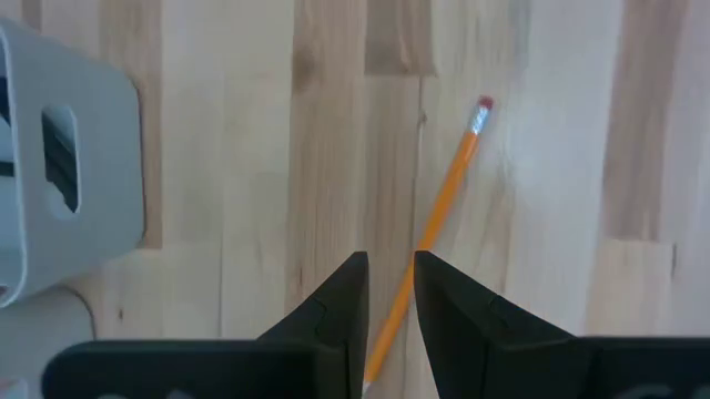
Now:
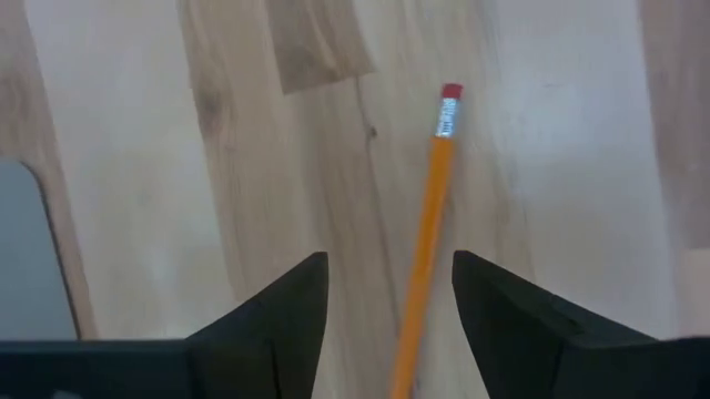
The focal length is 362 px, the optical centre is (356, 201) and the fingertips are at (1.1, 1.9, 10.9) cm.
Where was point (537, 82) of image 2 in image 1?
[538, 111]
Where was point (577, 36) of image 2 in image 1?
[573, 84]
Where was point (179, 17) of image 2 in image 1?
out of view
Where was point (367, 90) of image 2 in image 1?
[427, 87]
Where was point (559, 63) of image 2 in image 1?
[558, 100]
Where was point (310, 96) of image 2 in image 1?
[384, 82]
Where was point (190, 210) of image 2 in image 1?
[267, 147]
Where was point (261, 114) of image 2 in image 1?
[343, 86]
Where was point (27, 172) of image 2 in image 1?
[131, 86]
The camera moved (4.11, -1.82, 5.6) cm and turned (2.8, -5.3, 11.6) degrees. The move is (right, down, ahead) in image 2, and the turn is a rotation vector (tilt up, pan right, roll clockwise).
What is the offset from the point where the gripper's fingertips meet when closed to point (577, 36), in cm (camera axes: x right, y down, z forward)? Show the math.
Match in image 1: (573, 84)
Lens distortion: small
Without the rotation = (573, 84) rotated by (-2.8, 5.3, -11.6) degrees = (588, 51)
Shift in y = 51 − 36 = 15 px
Pixels from centre = 51 − 201 = -150 px
Depth = (focal length × move down − pixels from centre × move ahead) ÷ shift = (362 × (-1.82) − (-150) × 5.6) ÷ 15 = (-658.84 − (-840)) ÷ 15 = 181.16 ÷ 15 = 12.1 cm
Right of the camera = (x − centre x) × depth ÷ focal length = (577 − 356) × 12.1 ÷ 362 = 7.4 cm
Down from the camera = (y − centre y) × depth ÷ focal length = (36 − 201) × 12.1 ÷ 362 = -5.5 cm
From the fingertips = (right, down, depth) − fingertips = (7.4, -5.5, 12.1) − (1.1, 1.9, 10.9) = (6.3, -7.4, 1.2) cm
Between the fingers? no
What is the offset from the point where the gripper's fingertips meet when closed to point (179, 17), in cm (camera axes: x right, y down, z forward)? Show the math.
Match in image 1: out of view, so can't triangulate
Estimated depth ≈ 16.3 cm
Right of the camera ≈ -8.1 cm
Down from the camera ≈ -8.4 cm
From the fingertips = (right, down, depth) − fingertips = (-8.1, -8.4, 16.3) − (1.1, 1.9, 10.9) = (-9.2, -10.3, 5.4) cm
Between the fingers? no
